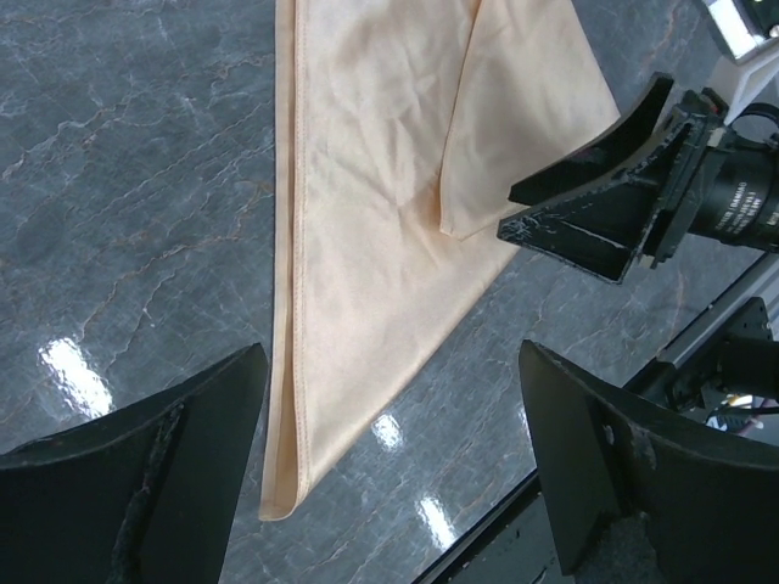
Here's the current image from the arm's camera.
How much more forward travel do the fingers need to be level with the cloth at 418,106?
around 24.9 centimeters
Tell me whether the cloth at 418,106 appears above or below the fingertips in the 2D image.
above
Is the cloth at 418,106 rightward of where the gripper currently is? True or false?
true
